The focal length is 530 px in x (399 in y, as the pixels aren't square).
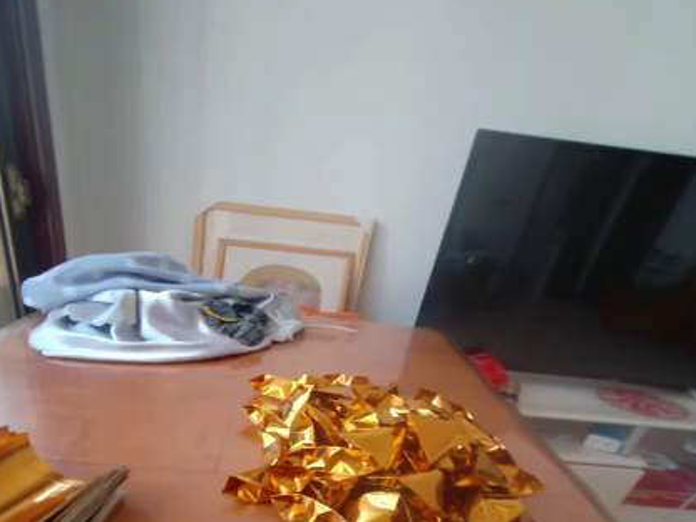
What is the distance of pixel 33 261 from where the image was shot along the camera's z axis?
4.399 feet

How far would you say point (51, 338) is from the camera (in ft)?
2.628

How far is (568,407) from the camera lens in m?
1.434

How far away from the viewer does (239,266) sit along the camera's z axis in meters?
1.611

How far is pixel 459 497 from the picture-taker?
1.400ft

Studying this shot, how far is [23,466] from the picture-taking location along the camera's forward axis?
0.383 m

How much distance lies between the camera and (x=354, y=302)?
1618mm

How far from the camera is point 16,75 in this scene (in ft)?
4.172

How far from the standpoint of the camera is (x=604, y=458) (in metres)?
1.461
